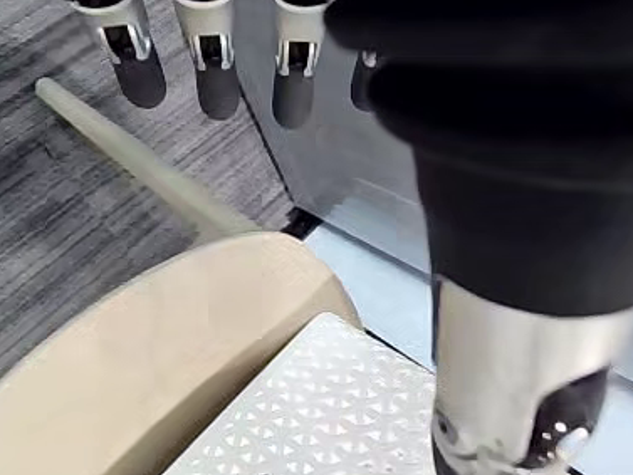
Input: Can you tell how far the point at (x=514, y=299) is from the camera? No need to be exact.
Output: 63 millimetres
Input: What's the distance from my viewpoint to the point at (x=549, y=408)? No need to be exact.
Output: 72 millimetres
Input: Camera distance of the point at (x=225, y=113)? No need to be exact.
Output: 165 millimetres
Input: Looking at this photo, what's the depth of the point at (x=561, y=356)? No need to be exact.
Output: 66 millimetres
